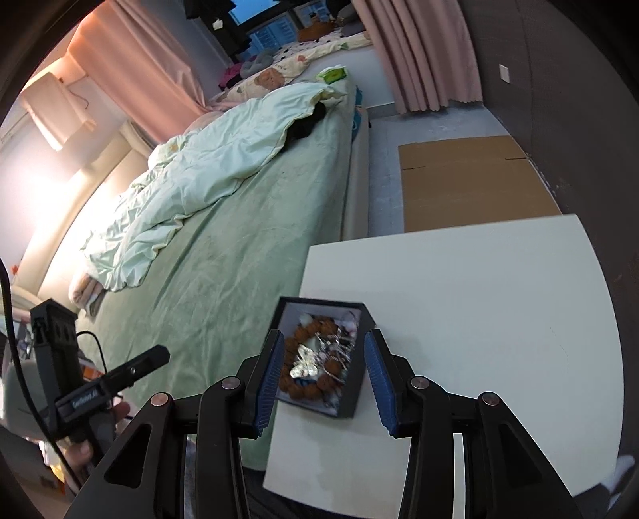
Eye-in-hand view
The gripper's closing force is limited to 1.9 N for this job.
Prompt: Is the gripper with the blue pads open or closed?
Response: It is open

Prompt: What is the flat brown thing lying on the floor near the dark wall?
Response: A piece of cardboard

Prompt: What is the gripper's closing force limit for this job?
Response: The closing force limit is 1.9 N.

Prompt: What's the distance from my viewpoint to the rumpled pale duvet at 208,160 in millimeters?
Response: The camera sees the rumpled pale duvet at 208,160 at a depth of 674 millimeters.

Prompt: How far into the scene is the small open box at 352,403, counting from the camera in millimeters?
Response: In camera coordinates, the small open box at 352,403 has a depth of 222 millimeters.

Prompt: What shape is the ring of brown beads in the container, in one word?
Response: Round

